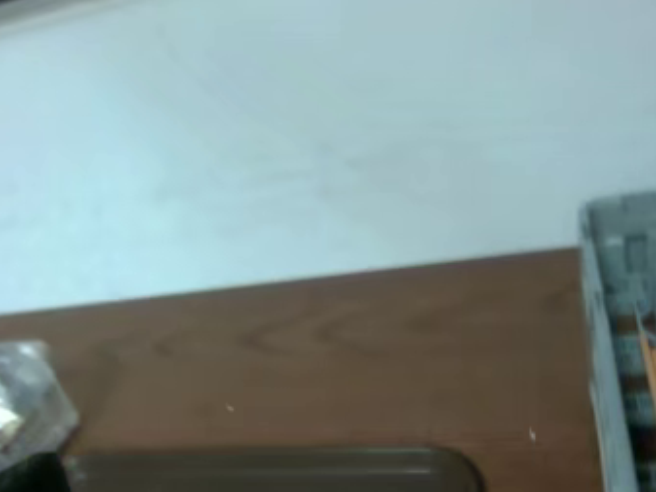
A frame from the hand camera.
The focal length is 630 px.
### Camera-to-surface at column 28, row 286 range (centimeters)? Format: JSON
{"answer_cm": 89.1}

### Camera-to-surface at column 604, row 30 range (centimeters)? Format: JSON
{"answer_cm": 54.7}

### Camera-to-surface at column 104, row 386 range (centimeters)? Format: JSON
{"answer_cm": 71.4}

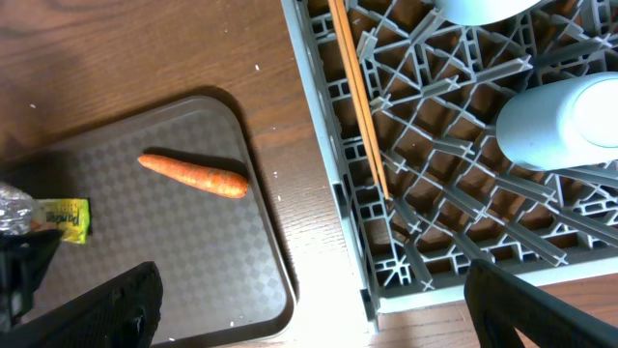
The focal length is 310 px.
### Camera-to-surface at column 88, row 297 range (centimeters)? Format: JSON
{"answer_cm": 7.1}

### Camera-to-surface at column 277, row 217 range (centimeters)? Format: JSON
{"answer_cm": 37.3}

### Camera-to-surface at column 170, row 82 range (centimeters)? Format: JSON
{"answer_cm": 36.3}

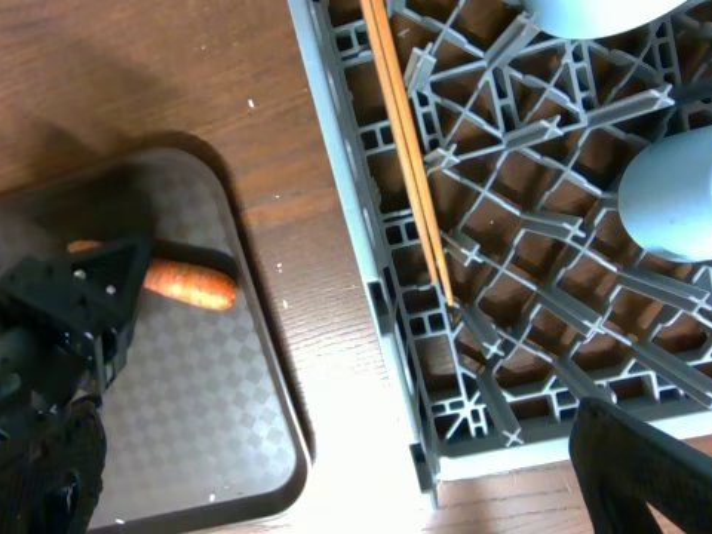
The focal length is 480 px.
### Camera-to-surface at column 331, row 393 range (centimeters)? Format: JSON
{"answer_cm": 37.6}

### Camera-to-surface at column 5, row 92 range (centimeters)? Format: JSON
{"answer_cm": 35.3}

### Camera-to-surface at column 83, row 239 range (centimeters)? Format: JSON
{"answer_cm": 36.6}

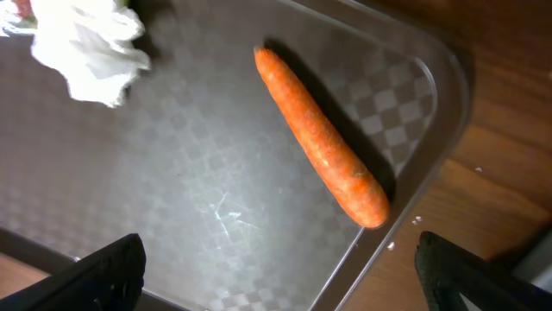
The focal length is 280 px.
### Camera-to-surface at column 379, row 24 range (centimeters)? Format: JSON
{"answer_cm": 16.6}

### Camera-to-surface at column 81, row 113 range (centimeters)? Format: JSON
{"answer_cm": 21.2}

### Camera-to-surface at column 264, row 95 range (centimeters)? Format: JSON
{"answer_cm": 18.9}

